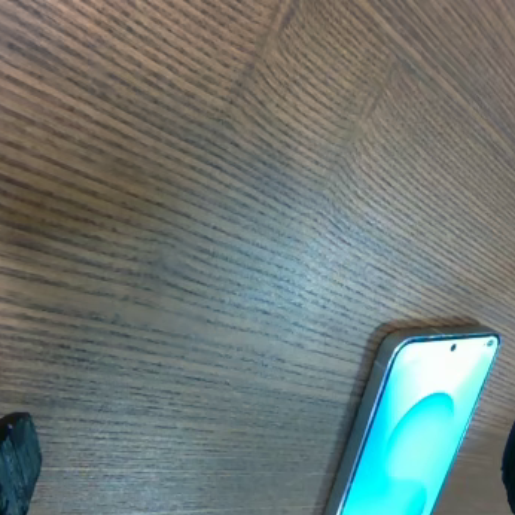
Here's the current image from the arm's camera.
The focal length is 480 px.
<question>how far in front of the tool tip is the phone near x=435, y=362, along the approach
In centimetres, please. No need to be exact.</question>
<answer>Approximately 8 centimetres.</answer>
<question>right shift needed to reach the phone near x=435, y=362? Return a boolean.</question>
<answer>True</answer>
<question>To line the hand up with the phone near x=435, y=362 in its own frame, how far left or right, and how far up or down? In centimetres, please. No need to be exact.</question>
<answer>Right 6 centimetres, down 4 centimetres.</answer>
